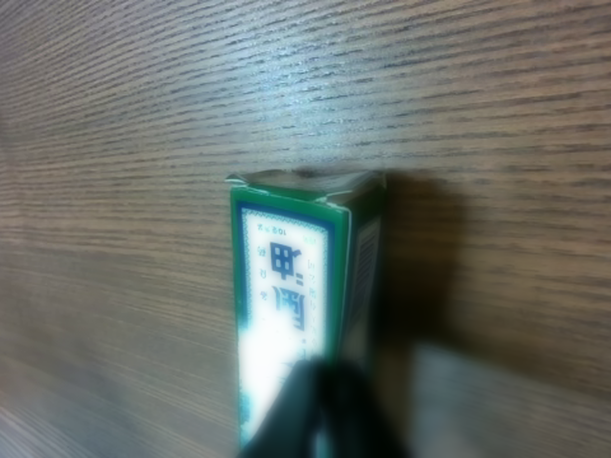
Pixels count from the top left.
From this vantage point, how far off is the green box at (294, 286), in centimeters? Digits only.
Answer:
8.8
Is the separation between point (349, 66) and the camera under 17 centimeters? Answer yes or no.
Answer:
Yes.
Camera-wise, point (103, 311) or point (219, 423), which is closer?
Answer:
point (219, 423)
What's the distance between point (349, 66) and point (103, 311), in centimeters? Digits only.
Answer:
15.9
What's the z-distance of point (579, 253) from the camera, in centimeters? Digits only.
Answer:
7.7
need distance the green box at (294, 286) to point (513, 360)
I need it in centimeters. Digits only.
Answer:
5.2
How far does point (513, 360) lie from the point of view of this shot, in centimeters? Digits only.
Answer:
8.9
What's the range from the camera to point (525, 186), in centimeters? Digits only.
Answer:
8.1
